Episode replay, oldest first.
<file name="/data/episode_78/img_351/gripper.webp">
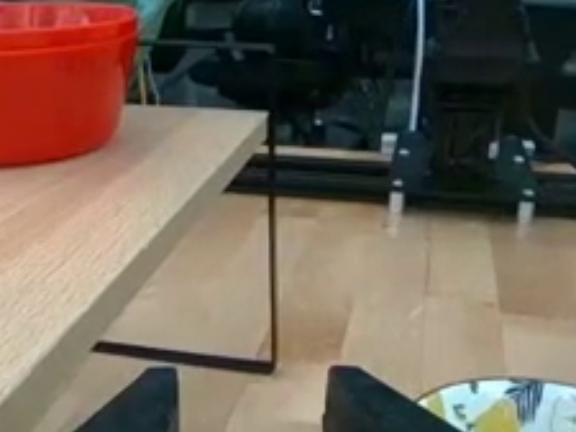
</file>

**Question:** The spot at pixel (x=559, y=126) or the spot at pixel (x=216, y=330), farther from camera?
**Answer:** Ranking the spot at pixel (x=559, y=126) and the spot at pixel (x=216, y=330) by depth, the farther comes out as the spot at pixel (x=559, y=126).

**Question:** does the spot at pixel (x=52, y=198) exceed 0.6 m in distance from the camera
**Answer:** no

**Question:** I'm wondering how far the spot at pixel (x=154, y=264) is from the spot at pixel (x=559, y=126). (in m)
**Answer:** distance from the spot at pixel (x=559, y=126) to the spot at pixel (x=154, y=264) is roughly 1.003 m

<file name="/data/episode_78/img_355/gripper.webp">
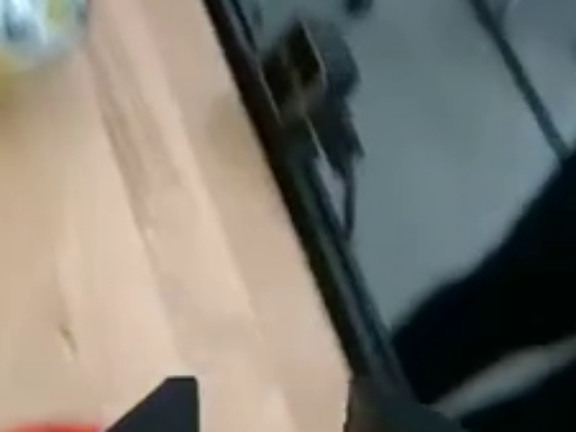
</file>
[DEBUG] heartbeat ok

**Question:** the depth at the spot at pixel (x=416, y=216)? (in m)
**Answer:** The camera sees the spot at pixel (x=416, y=216) at a depth of 1.778 m.

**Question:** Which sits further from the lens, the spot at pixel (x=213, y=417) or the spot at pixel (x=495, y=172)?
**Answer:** Between the spot at pixel (x=495, y=172) and the spot at pixel (x=213, y=417), the greater distance from the camera belongs to the spot at pixel (x=495, y=172).

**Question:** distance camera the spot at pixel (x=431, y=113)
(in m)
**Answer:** Judging by eye, the spot at pixel (x=431, y=113) is 1.990 m from the camera.

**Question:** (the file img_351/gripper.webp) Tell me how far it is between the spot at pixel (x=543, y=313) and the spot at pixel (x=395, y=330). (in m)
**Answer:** The Euclidean distance from the spot at pixel (x=543, y=313) to the spot at pixel (x=395, y=330) measures 0.107 m.

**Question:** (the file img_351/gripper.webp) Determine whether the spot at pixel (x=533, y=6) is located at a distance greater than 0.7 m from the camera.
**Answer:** yes

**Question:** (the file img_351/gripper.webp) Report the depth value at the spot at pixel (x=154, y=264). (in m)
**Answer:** The range from the camera to the spot at pixel (x=154, y=264) is 0.264 m.

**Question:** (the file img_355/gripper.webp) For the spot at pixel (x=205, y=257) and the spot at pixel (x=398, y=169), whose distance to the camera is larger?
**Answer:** Of the spot at pixel (x=205, y=257) and the spot at pixel (x=398, y=169), the one sitting further away is the spot at pixel (x=398, y=169).

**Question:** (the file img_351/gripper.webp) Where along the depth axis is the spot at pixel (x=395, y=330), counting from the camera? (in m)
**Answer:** The estimated depth of the spot at pixel (x=395, y=330) from the camera is 0.536 m.

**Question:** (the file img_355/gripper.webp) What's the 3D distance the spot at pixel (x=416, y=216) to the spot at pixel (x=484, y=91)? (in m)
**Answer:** The distance of the spot at pixel (x=416, y=216) from the spot at pixel (x=484, y=91) is about 0.527 m.

